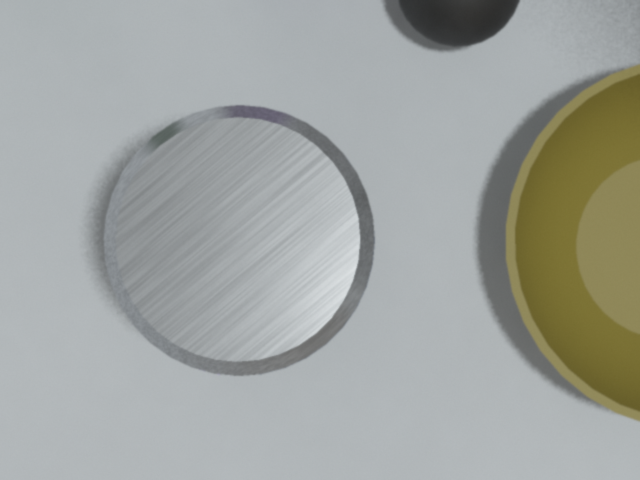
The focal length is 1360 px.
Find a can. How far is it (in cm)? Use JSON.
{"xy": [239, 240], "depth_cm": 36.6}
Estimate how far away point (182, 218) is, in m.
0.367
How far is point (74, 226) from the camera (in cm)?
47.8
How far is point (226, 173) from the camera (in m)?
0.367
